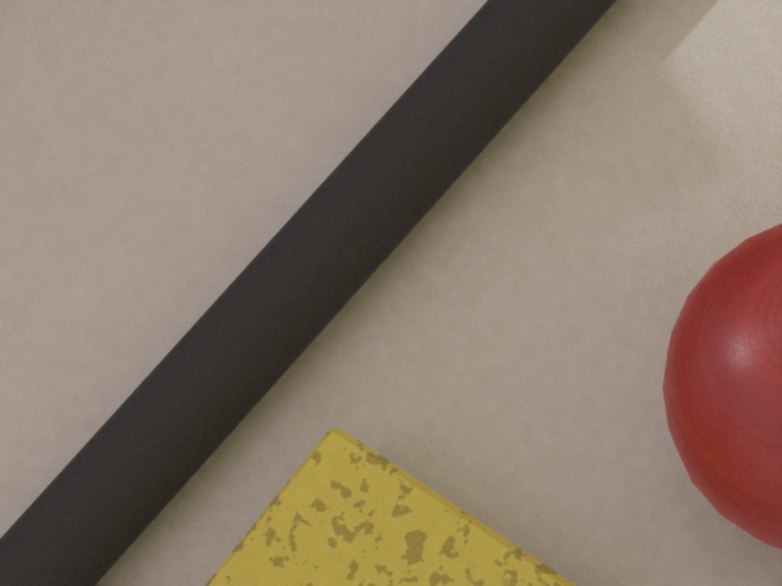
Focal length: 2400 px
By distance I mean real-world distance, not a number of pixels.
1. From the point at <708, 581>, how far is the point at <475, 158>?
12.8 cm
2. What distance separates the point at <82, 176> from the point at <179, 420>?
9.9 cm
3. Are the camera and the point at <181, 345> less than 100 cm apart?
yep
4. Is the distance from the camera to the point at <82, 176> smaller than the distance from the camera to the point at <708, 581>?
nope
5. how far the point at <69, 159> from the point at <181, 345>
8.8 cm
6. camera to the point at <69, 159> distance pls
65.5 cm
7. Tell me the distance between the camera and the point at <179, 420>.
58.2 cm
